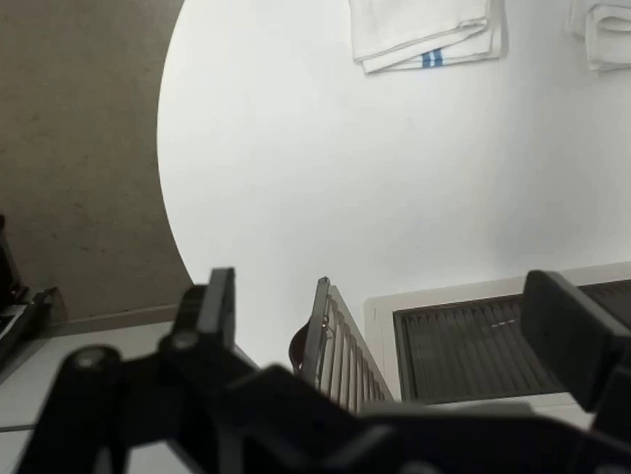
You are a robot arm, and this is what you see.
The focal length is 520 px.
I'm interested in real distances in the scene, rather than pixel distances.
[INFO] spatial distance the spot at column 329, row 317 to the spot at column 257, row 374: 28.8 centimeters
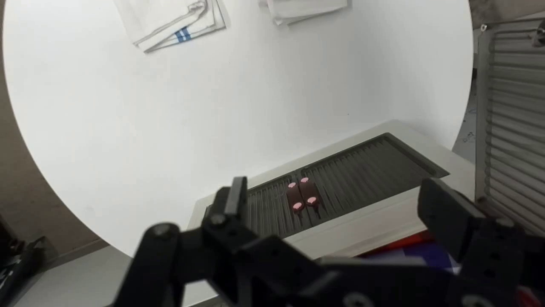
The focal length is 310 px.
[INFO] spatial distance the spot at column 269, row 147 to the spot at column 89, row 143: 38.2 centimeters
